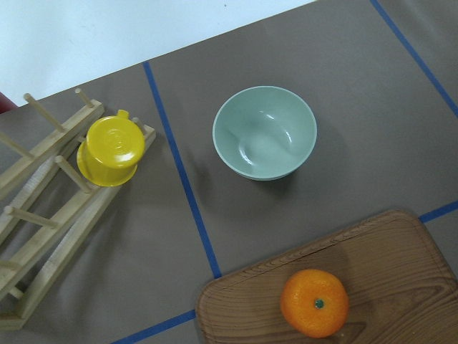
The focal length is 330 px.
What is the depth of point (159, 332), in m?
0.404
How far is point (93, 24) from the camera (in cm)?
75.0
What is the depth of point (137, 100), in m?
0.531
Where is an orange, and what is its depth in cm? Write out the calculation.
Location: (313, 300)
Endpoints: (295, 328), (334, 277)
Size in the image = sqrt((334 - 295)**2 + (328 - 277)**2) = 64 px
True size ~ 6.7 cm
Distance from the camera = focal length * true size / size in the image = 330 * 6.7 / 64 = 34.5 cm
